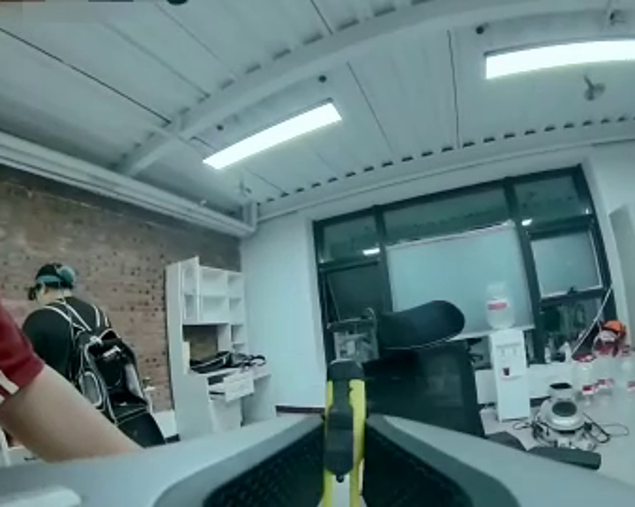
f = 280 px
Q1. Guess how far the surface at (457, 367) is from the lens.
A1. About 86 centimeters

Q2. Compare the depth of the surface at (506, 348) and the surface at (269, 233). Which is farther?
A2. The surface at (269, 233)

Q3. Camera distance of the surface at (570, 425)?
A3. About 131 centimeters

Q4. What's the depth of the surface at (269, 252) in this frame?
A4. About 390 centimeters

